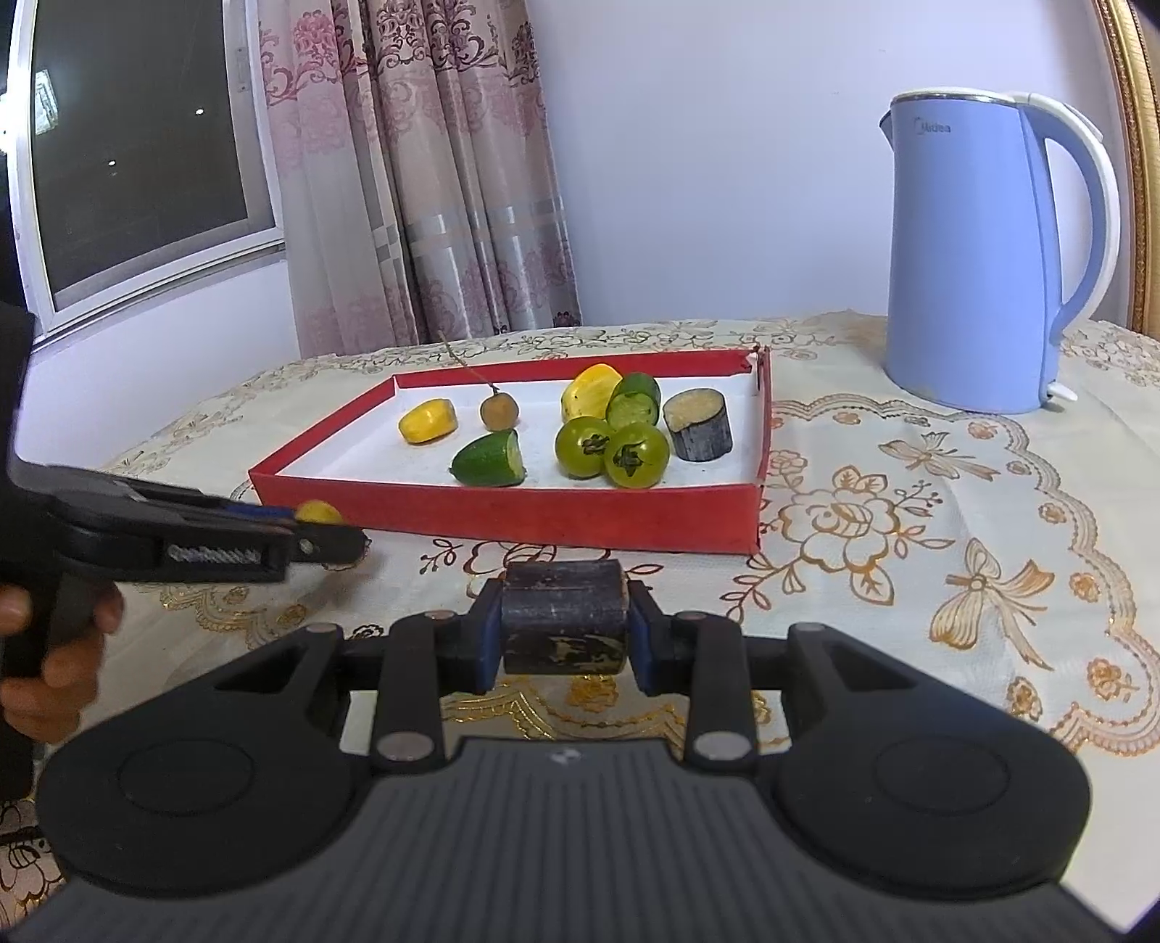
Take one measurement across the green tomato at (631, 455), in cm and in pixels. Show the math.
Actual size ~ 3.3 cm
Opposite edges: (604, 455), (669, 455)
Size in the image = 669 - 604 = 65 px
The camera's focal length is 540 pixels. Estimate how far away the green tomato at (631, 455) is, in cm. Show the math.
Depth = focal length * actual size / size in the image = 540 * 3.3 / 65 = 27.4 cm
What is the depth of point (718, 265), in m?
1.090
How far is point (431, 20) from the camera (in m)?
0.833
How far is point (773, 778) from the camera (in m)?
0.050
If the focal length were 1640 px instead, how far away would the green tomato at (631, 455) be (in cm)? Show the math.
Depth = focal length * actual size / size in the image = 1640 * 3.3 / 65 = 83.3 cm
